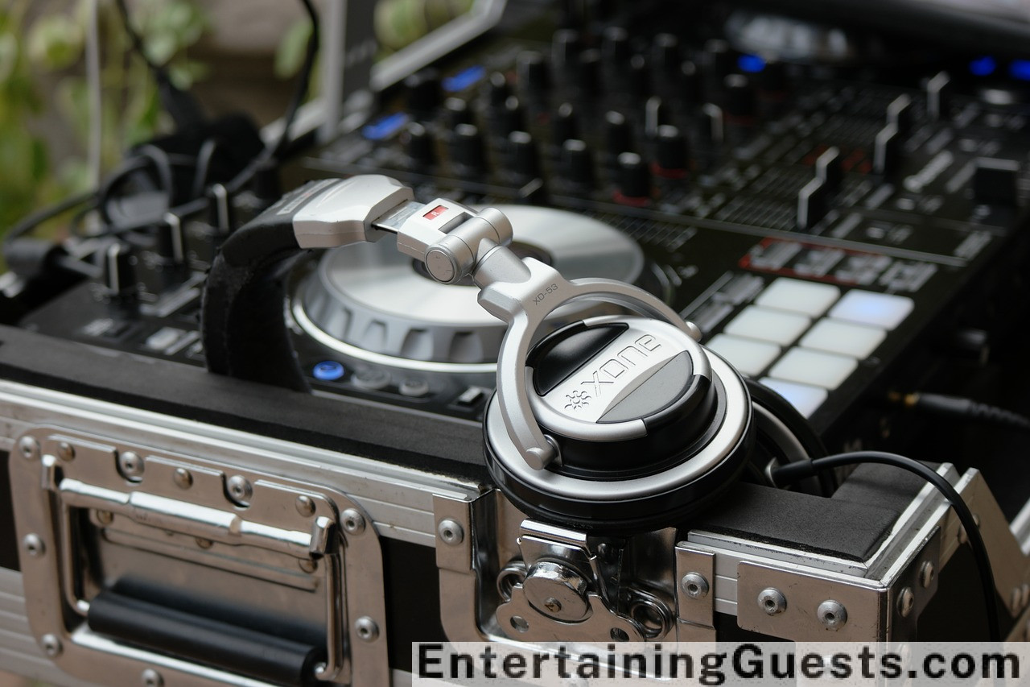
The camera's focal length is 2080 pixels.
est. distance the headphone ear cup located at 784,438 to the jog wheel platter located at 440,313: 19 cm
the jog wheel platter located at 440,313 z-depth: 90 cm
the jog wheel platter located at 440,313 span: 15 cm
